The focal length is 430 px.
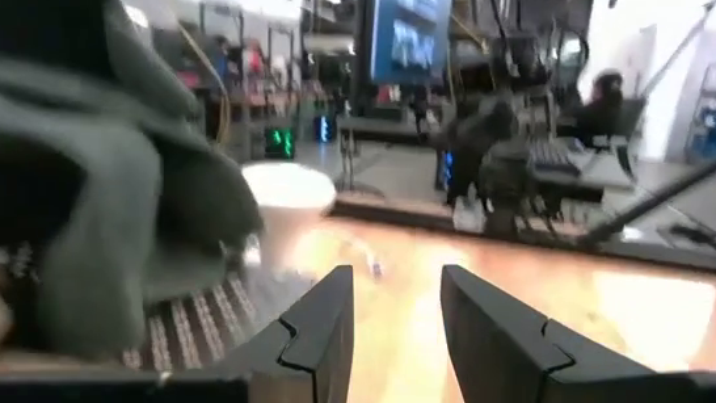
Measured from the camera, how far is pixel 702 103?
4440 millimetres

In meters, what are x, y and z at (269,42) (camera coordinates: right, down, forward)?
(-1.103, -1.975, 5.285)

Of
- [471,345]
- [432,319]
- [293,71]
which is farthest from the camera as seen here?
[293,71]

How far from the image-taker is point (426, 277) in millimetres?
589

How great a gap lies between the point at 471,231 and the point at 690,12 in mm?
5088

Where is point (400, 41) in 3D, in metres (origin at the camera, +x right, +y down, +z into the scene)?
(0.130, -0.487, 1.296)

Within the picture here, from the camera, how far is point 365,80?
1175mm

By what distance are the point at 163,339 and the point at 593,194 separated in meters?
1.094

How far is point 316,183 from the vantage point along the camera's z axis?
0.377m

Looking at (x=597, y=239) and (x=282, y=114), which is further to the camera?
(x=282, y=114)

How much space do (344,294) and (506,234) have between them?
2.340 feet

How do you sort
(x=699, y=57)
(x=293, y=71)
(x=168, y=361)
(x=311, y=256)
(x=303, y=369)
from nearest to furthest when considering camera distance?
(x=303, y=369) < (x=168, y=361) < (x=311, y=256) < (x=699, y=57) < (x=293, y=71)

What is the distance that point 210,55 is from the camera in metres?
4.836

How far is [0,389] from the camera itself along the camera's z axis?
0.035m

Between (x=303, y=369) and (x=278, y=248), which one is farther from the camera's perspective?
(x=278, y=248)

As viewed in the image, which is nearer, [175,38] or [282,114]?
[175,38]

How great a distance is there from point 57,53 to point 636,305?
647 mm

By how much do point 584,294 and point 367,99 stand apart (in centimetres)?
86.9

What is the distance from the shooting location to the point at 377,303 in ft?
1.675

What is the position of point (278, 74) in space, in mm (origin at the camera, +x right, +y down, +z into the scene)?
(-1008, -1616, 5398)

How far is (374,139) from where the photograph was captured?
126.8 cm

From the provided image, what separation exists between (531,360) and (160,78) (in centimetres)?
14.2

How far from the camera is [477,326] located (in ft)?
0.265
